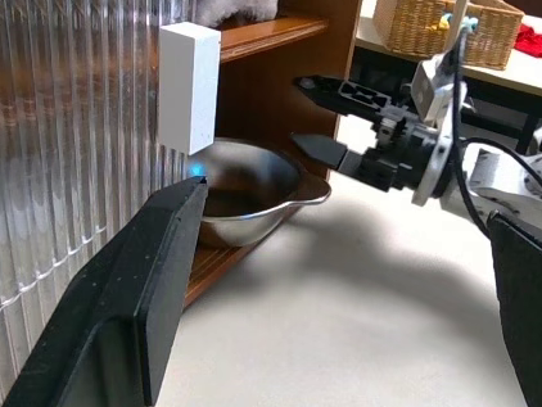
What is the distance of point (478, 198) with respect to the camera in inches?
14.21

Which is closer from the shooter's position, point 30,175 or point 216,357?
point 30,175

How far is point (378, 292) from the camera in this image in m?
0.369

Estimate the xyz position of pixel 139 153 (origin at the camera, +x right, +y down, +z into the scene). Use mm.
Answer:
(-58, -23, 231)

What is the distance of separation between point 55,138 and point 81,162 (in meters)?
0.018

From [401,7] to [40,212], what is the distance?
3.045ft

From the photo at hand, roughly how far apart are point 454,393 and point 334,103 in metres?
0.226

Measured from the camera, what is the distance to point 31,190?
7.34 inches

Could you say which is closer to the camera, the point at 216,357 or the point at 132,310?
the point at 132,310

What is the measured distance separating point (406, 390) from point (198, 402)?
0.122 m

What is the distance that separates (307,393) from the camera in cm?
29.7

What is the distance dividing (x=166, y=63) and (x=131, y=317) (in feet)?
0.547

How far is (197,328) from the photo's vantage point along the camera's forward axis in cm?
33.2

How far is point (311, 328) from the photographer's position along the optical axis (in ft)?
1.120

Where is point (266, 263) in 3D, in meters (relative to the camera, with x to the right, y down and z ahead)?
(-0.002, 0.045, 0.389)

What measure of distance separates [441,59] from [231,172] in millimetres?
198

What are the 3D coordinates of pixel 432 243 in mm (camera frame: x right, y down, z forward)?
(135, 33, 415)

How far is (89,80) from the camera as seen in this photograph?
19.0 cm

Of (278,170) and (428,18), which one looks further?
(428,18)

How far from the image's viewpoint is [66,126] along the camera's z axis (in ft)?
0.621

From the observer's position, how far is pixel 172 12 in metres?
0.214

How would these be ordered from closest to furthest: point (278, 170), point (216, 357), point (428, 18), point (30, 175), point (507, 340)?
point (507, 340)
point (30, 175)
point (216, 357)
point (278, 170)
point (428, 18)

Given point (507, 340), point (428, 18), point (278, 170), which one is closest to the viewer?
point (507, 340)
